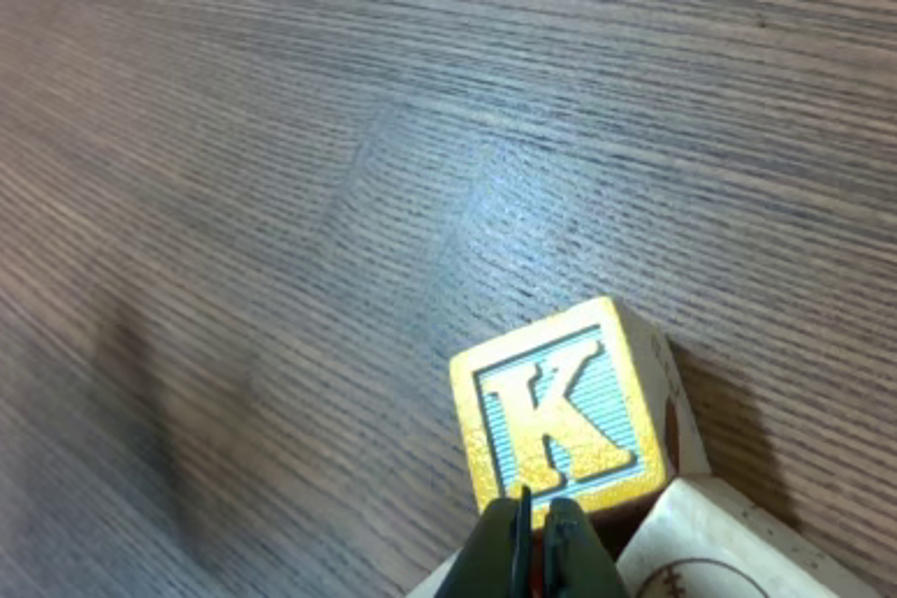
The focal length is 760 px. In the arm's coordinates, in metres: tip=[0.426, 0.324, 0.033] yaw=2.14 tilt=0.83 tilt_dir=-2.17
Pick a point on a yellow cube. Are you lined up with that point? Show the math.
Yellow cube: at (555, 425)
Where the gripper would land if it went straight down: (630, 527)
Gap right in the image ≈ -0.002 m
Gap up in the image ≈ 0.015 m
Image right, in the arm's axes = (cos(yaw), sin(yaw)) = (cos(2.14), sin(2.14)) = (-0.539, 0.842)
Image up, in the arm's axes = (-sin(yaw), cos(yaw)) = (-0.842, -0.539)
Move = gap right × image right + gap up × image up = -0.002 × (-0.539, 0.842) + 0.015 × (-0.842, -0.539) = (-0.012, -0.010) m
Goal = tip + move = (0.426, 0.324) + (-0.012, -0.010) = (0.414, 0.314) m
Distance to move = √((-0.012)² + (-0.010)²) = 0.016 m
Lined up (within 0.02 m)? 0.016 < 0.02, so yes
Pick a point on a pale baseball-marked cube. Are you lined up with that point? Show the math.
Pale baseball-marked cube: at (740, 589)
Where the gripper would land if it went straight down: (630, 527)
Gap right in the image ≈ 0.023 m
Gap up in the image ≈ -0.006 m
Image right, in the arm's axes = (cos(yaw), sin(yaw)) = (cos(2.14), sin(2.14)) = (-0.539, 0.842)
Image up, in the arm's axes = (-sin(yaw), cos(yaw)) = (-0.842, -0.539)
Move = gap right × image right + gap up × image up = 0.023 × (-0.539, 0.842) + (-0.006) × (-0.842, -0.539) = (-0.007, 0.023) m
Goal = tip + move = (0.426, 0.324) + (-0.007, 0.023) = (0.419, 0.347) m
Distance to move = √((-0.007)² + 0.023²) = 0.024 m
Lined up (within 0.02 m)? 0.024 ≥ 0.02, so no
